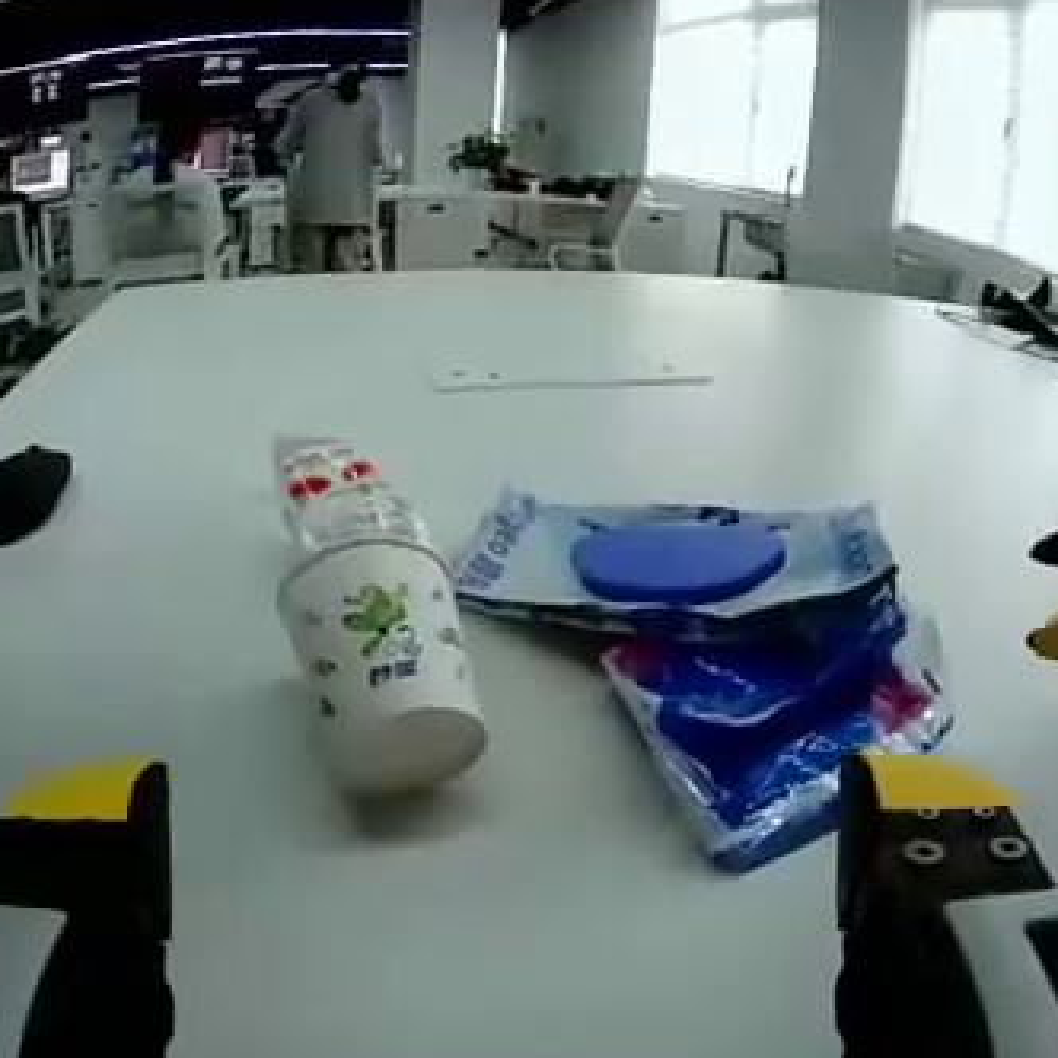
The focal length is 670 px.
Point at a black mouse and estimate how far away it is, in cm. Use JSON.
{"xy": [20, 489], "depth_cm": 34.9}
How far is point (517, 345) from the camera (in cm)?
73.6
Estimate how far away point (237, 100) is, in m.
2.748
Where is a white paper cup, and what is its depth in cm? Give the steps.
Position in the image: (368, 610)
Endpoints: (313, 688), (460, 643)
Size in the image = sqrt((460 - 313)^2 + (688 - 643)^2) = 154 px
True size: about 5.3 cm
Depth = focal length * true size / size in the image = 670 * 5.3 / 154 = 23.1 cm
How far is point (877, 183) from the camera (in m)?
2.549
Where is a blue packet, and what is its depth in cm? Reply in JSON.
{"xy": [750, 728], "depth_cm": 22.3}
